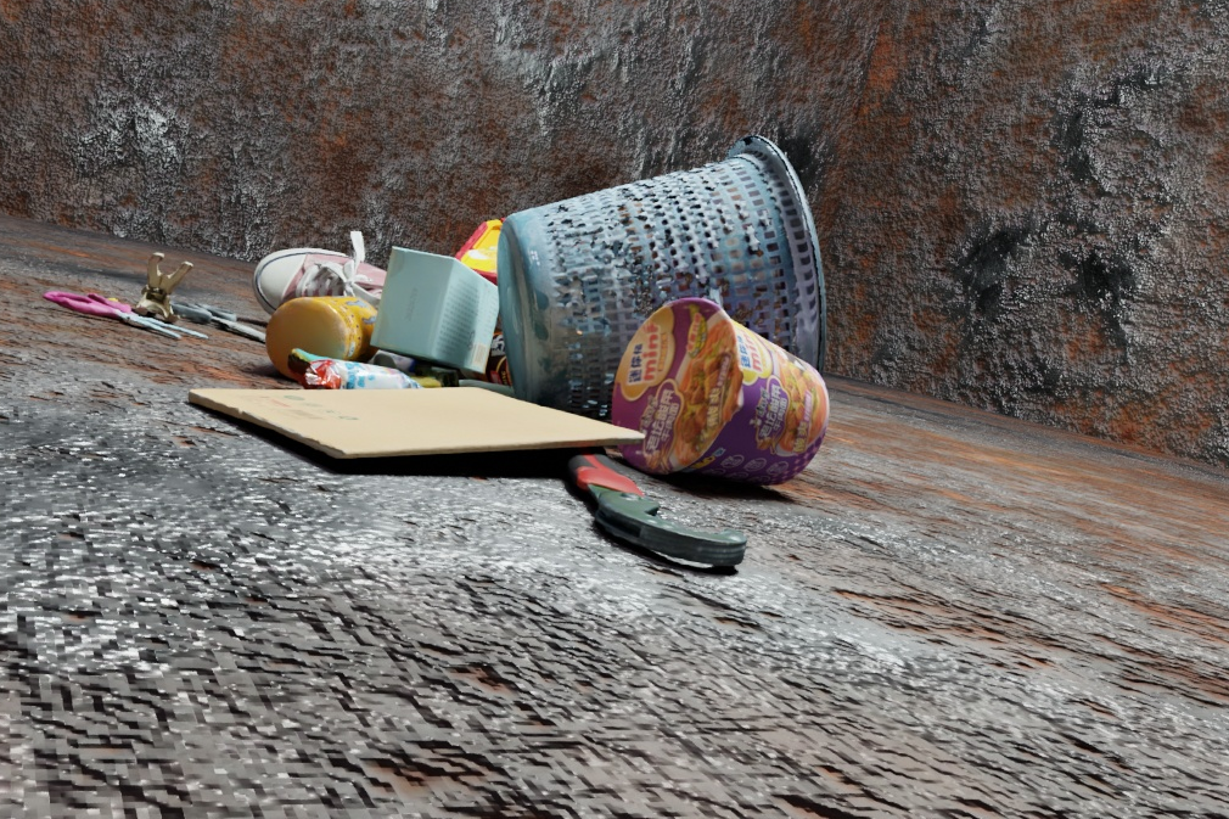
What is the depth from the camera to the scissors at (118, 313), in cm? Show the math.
Edges: (44, 293), (208, 337)
True size parallel to the image plane ≈ 13.5 cm
Apparent size = √((208 − 44)² + (337 − 293)²) = 170 px
Focal length ≈ 1120 px
Distance from the camera = focal length × true size / apparent size = 1120 × 13.5 / 170 = 88.9 cm
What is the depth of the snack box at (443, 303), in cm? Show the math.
Edges: (382, 297), (496, 324)
True size parallel to the image plane ≈ 9.2 cm
Apparent size = √((496 − 382)² + (324 − 297)²) = 117 px
Distance from the camera = focal length × true size / apparent size = 1120 × 9.2 / 117 = 88.1 cm
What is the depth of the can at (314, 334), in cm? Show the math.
Edges: (266, 347), (374, 348)
True size parallel to the image plane ≈ 8.0 cm
Apparent size = √((374 − 266)² + (348 − 347)²) = 108 px
Distance from the camera = focal length × true size / apparent size = 1120 × 8.0 / 108 = 83.0 cm
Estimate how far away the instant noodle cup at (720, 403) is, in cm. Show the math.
Edges: (611, 396), (828, 396)
True size parallel to the image plane ≈ 13.4 cm
Apparent size = 828 − 611 = 217 px
Distance from the camera = focal length × true size / apparent size = 1120 × 13.4 / 217 = 69.2 cm
